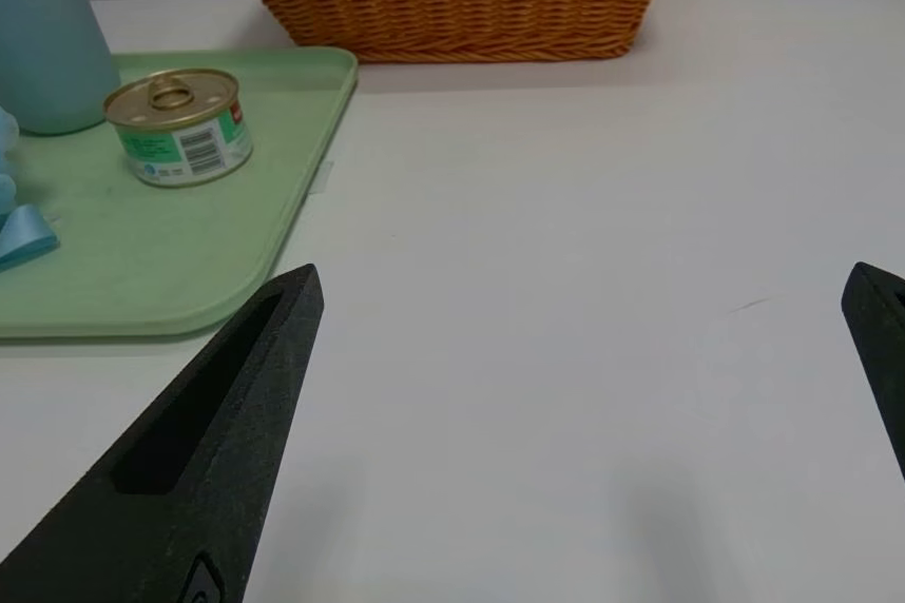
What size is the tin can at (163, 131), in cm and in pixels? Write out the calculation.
True span ≈ 5.7 cm
Opposite edges: (121, 141), (241, 113)
Span in the image = √((241 - 121)² + (141 - 113)²) = 123 px
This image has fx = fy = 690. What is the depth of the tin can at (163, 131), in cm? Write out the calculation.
Depth = focal length · true span / span in the image = 690 · 5.7 / 123 = 32.0 cm
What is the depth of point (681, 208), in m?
0.315
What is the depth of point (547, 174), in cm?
34.1
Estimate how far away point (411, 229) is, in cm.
31.1
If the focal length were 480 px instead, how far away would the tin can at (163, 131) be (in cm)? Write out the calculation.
Depth = focal length · true span / span in the image = 480 · 5.7 / 123 = 22.2 cm
